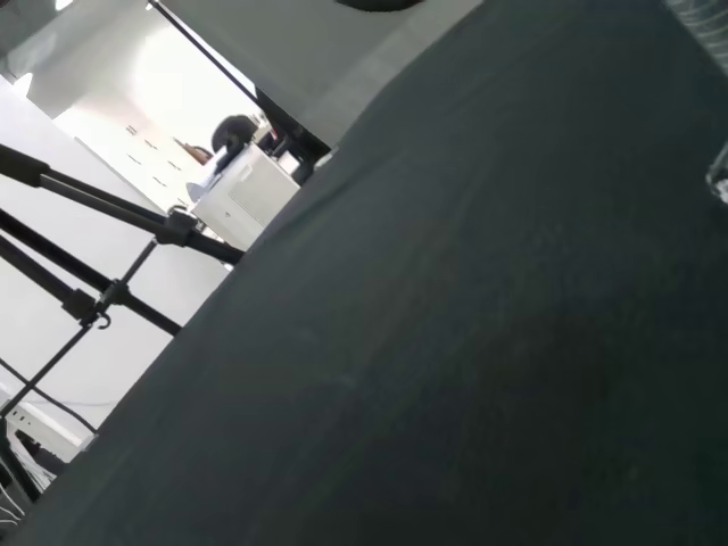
- Which sits in front relative to the camera, point x=601, y=80 or the white cabinet at pixel x=245, y=188?
- Point x=601, y=80.
- Depth reading at the black cloth at pixel x=478, y=341 in metres?
- Approximately 0.210 meters.
- For this image, determine the depth of the black tripod at pixel x=102, y=302. Use metres.
- Approximately 0.928 meters.
- If you stretched a string from the white cabinet at pixel x=245, y=188 straight to the black cloth at pixel x=478, y=341, how long would it be in metres?
- Approximately 2.551 meters.
- does point x=212, y=349 exceed 0.35 meters in distance from the camera
True or false?
- True.
